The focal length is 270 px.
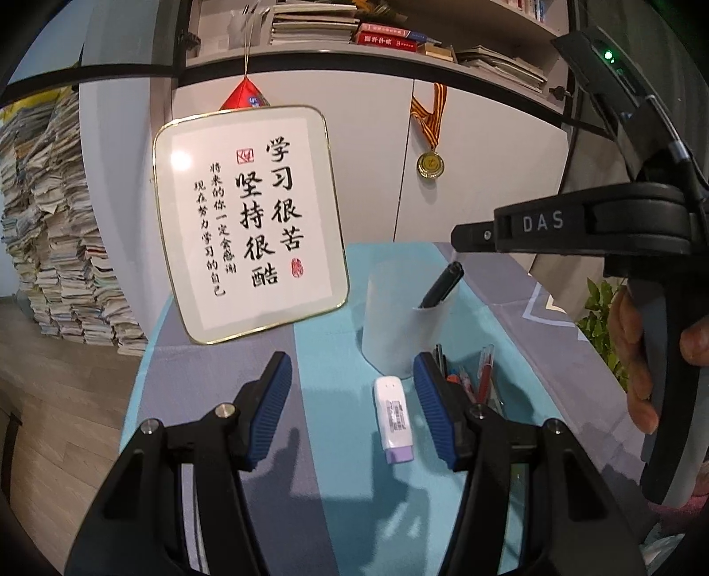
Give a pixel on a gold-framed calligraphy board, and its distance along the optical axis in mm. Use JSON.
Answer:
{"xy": [247, 221], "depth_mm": 255}

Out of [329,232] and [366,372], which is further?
[329,232]

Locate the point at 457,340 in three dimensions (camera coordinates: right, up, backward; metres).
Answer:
(0.118, -0.059, -0.295)

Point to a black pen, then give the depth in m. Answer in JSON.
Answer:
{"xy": [440, 285], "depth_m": 0.185}

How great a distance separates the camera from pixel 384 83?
0.445 meters

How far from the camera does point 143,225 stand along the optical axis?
0.470m

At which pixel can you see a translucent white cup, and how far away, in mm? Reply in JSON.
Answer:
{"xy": [394, 310], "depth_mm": 203}

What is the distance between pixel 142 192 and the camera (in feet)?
1.397

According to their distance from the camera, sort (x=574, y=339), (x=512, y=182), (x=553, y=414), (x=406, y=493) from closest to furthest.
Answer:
(x=406, y=493), (x=553, y=414), (x=574, y=339), (x=512, y=182)

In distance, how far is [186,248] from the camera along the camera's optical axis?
0.758 feet

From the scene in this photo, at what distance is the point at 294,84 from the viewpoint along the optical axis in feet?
1.375

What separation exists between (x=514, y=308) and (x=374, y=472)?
297 millimetres

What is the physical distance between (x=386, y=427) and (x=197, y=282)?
0.223 meters

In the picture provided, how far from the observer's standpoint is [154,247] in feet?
1.675

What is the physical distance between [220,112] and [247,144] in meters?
0.052

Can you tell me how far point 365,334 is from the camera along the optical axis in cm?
25.1

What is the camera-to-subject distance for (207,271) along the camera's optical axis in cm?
24.5

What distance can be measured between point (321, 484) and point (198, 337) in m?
0.190

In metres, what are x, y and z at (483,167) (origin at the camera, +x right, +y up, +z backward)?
(0.323, 0.311, -0.588)

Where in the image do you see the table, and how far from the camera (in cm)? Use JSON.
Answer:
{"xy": [336, 509], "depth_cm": 14.9}

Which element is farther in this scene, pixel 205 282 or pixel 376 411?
pixel 205 282

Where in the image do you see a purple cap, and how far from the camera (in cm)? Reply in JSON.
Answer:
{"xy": [399, 454], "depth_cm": 18.1}
